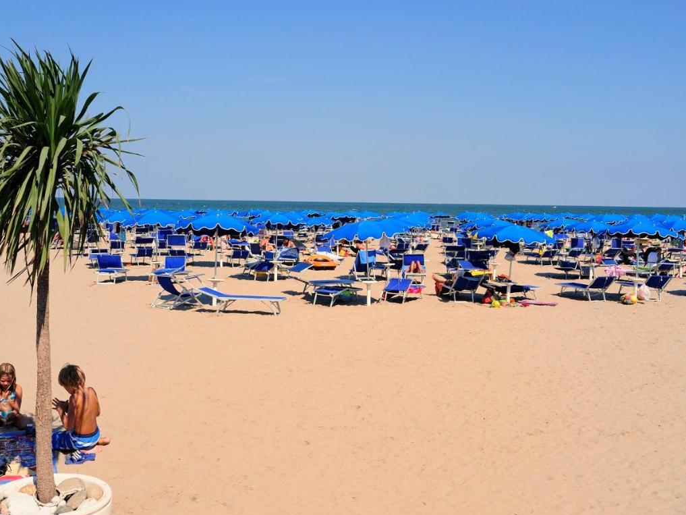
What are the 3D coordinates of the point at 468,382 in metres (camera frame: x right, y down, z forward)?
(1.39, 1.38, 7.24)

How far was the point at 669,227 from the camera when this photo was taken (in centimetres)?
2699

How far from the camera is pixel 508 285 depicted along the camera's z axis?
13.2m

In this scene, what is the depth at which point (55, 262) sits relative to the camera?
1947 cm

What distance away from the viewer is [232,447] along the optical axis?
5.22 meters

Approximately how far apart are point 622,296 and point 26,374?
11699 millimetres

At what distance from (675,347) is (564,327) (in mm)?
1757

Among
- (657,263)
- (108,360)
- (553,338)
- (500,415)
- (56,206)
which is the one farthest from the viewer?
(657,263)

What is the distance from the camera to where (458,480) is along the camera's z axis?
476 cm

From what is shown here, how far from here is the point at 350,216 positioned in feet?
105

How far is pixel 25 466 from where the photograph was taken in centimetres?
455

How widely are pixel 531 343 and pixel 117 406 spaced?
5.83m

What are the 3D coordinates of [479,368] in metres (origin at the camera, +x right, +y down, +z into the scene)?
(1.64, 1.33, 7.86)

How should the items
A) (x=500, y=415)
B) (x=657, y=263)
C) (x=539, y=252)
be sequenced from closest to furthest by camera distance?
1. (x=500, y=415)
2. (x=657, y=263)
3. (x=539, y=252)

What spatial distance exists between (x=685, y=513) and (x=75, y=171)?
4.41 meters

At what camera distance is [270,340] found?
9.18 m

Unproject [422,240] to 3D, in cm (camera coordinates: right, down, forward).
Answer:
(393, -83, 3236)

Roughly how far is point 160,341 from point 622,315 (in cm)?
829

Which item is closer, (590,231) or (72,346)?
(72,346)

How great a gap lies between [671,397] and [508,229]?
672cm

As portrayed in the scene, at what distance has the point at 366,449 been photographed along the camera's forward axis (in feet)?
17.4

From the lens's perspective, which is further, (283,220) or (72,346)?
(283,220)

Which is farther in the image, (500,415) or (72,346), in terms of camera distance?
(72,346)
